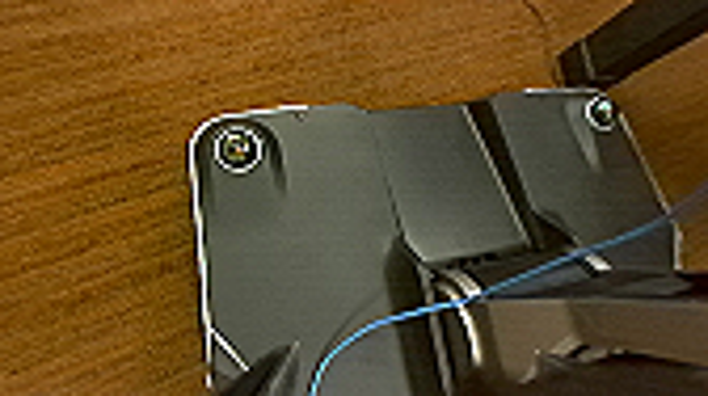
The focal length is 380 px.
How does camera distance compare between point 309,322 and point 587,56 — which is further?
point 587,56

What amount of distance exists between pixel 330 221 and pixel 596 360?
0.279 meters

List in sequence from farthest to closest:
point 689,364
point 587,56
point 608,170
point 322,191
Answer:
point 587,56
point 608,170
point 322,191
point 689,364

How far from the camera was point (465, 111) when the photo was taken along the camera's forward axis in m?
0.606

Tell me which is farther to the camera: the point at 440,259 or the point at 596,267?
the point at 440,259

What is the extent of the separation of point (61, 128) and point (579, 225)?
789 millimetres

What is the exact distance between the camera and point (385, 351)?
1.322 feet

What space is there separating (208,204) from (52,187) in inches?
12.16

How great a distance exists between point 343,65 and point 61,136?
1.515 ft

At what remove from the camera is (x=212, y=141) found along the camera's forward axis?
450mm

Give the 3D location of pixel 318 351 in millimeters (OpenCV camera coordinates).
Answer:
(-37, 159, 394)

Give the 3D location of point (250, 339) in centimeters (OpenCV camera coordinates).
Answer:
(-10.6, 14.5, 39.4)

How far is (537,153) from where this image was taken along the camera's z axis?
551 mm

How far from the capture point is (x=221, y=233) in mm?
421

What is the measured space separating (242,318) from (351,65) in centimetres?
45.9

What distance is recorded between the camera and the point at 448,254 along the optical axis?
18.96 inches

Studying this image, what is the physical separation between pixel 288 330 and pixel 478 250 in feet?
0.851

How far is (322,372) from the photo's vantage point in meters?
0.386

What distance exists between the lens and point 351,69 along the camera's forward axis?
2.162 ft

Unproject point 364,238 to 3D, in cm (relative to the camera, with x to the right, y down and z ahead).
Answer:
(1.2, 4.6, 44.4)

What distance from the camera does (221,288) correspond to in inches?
16.00

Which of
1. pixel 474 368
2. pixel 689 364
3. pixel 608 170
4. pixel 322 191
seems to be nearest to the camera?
pixel 689 364
